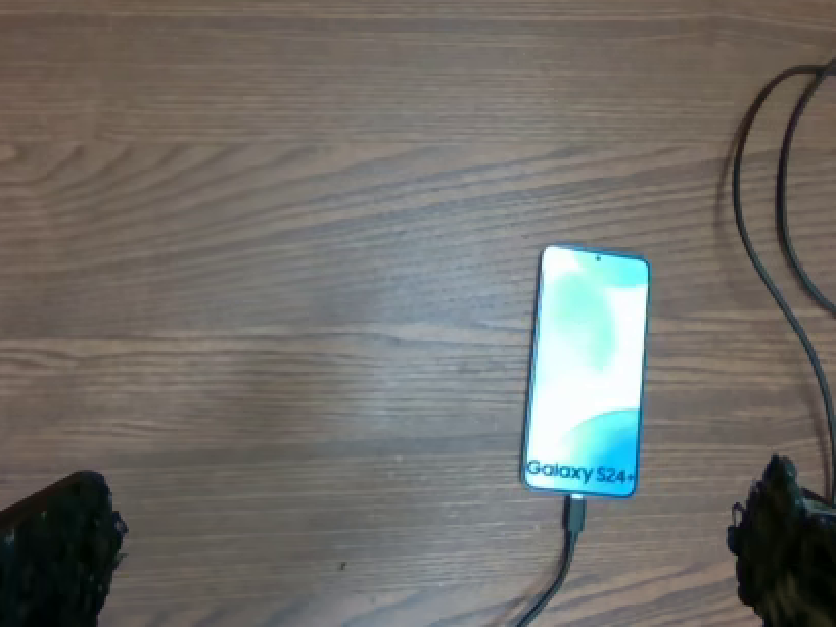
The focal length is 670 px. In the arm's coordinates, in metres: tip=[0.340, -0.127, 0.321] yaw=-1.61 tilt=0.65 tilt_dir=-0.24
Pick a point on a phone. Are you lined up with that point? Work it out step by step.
Phone: pixel (589, 368)
Going straight down, the gripper lands at: (357, 421)
Error right in the image: about 0.149 m
Error up in the image: about 0.036 m
Image right, in the arm's axes = (cos(yaw), sin(yaw)) = (cos(-1.61), sin(-1.61)) = (-0.039, -0.999)
Image up, in the arm's axes = (-sin(yaw), cos(yaw)) = (0.999, -0.039)
Move = error right * image right + error up * image up = 0.149 * (-0.039, -0.999) + 0.036 * (0.999, -0.039) = (0.030, -0.150) m
Target = tip + move = (0.340, -0.127) + (0.030, -0.150) = (0.370, -0.277) m
Length of the move = sqrt(0.030^2 + (-0.150)^2) = 0.153 m
Lined up (within 0.02 m)? 0.153 >= 0.02, so no
